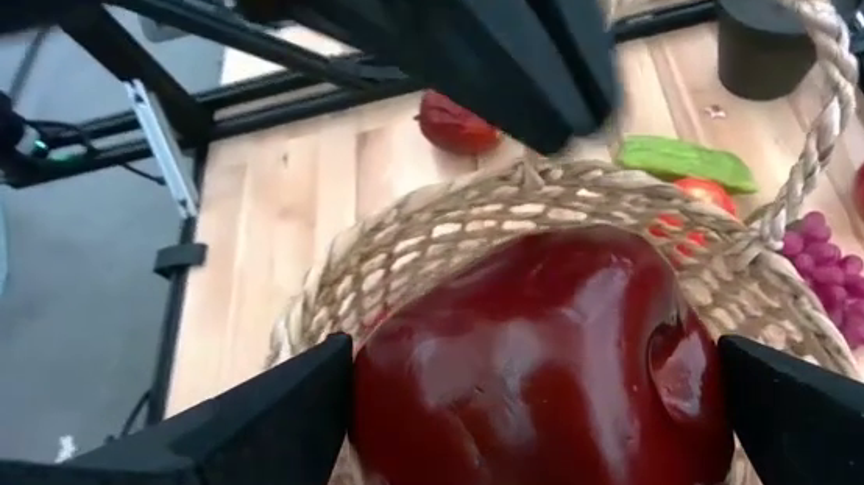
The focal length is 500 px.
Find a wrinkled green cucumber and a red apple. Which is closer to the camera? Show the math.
Wrinkled green cucumber: pixel (674, 159), depth ≈ 45.5 cm
Red apple: pixel (541, 432), depth ≈ 7.8 cm
Depths: 7.8 < 45.5
Answer: red apple
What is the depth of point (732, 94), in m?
0.521
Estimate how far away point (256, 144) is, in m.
0.616
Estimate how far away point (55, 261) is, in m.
1.665
